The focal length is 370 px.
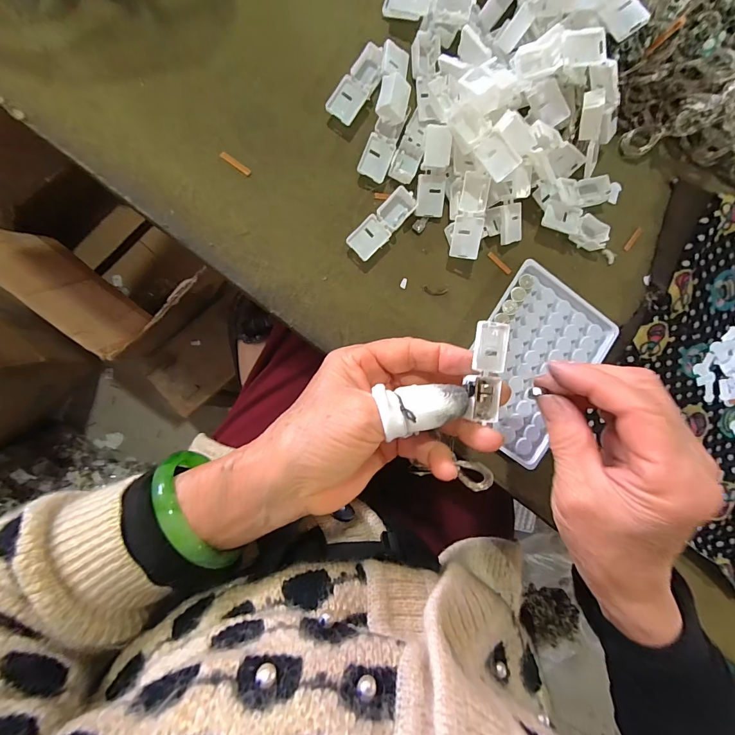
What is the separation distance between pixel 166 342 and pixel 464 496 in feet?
1.938

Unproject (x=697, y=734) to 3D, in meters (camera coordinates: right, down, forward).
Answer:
(0.183, 0.203, 0.205)

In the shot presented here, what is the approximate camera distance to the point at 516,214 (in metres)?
0.267

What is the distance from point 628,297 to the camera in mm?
294

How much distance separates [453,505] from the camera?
38.3 centimetres

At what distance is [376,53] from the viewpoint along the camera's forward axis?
0.252 metres

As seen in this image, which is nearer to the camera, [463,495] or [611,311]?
[611,311]

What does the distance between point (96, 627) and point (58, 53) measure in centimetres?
34.6

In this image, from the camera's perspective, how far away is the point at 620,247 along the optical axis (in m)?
0.290

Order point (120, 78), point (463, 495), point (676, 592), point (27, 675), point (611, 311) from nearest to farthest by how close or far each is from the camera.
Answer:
1. point (27, 675)
2. point (676, 592)
3. point (120, 78)
4. point (611, 311)
5. point (463, 495)

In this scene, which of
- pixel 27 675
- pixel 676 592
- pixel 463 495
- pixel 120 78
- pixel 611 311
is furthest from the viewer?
pixel 463 495

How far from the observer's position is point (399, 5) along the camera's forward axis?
0.828 feet

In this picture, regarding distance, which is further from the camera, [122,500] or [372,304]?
[372,304]

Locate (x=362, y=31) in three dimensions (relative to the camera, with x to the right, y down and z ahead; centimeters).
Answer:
(-0.4, -23.4, 25.8)

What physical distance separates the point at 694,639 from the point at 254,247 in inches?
13.91

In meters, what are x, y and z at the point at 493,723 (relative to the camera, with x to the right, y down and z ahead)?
(0.050, 0.142, 0.147)

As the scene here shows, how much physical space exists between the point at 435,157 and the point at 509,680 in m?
0.325

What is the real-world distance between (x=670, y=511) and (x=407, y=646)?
134mm

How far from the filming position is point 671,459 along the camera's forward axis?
0.163m

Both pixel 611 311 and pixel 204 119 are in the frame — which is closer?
pixel 204 119

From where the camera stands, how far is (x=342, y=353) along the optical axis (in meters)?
0.215

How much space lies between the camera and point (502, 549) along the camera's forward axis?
0.368 m

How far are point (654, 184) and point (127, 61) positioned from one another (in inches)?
15.46
